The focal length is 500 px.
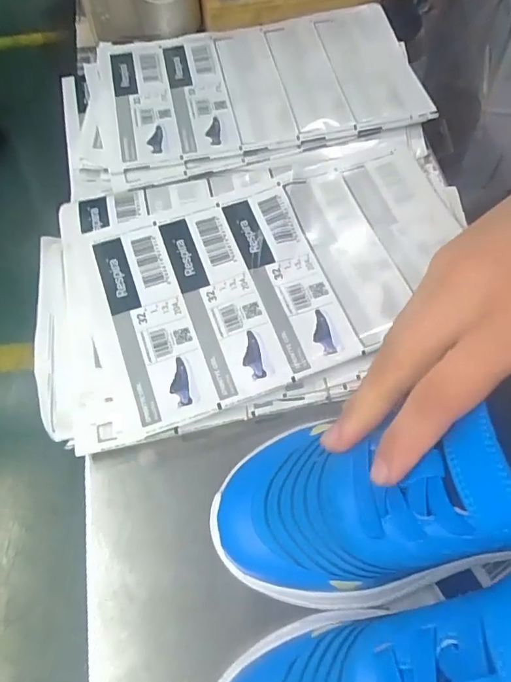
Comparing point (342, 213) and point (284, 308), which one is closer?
point (284, 308)

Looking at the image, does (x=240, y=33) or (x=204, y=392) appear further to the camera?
(x=240, y=33)

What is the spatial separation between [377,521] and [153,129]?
0.315m

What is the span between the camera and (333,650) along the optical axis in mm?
190

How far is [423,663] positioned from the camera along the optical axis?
17.2 cm

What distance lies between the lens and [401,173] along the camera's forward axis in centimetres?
34.7

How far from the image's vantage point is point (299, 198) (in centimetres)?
33.5

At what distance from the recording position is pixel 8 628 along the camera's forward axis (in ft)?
0.869

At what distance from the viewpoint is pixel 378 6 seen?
16.81 inches

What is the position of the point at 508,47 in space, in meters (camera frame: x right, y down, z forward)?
(0.346, -0.401, 0.690)

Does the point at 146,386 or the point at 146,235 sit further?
the point at 146,235

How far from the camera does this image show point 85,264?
1.034 feet

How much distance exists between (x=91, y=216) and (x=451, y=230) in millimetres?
231

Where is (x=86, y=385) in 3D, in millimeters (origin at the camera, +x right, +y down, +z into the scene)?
(-95, 25, 285)

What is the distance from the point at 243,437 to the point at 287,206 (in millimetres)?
152

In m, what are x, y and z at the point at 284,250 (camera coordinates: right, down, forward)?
(0.018, -0.057, 0.317)

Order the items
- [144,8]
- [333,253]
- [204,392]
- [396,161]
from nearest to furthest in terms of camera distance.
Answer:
[204,392], [333,253], [396,161], [144,8]

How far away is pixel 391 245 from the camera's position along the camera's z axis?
32.0 centimetres

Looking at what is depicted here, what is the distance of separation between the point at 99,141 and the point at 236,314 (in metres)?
0.189

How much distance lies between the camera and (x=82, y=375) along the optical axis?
28.8cm

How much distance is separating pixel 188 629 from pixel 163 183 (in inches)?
10.86

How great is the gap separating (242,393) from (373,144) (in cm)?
21.1

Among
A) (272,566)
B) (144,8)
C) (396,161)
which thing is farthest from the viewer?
(144,8)
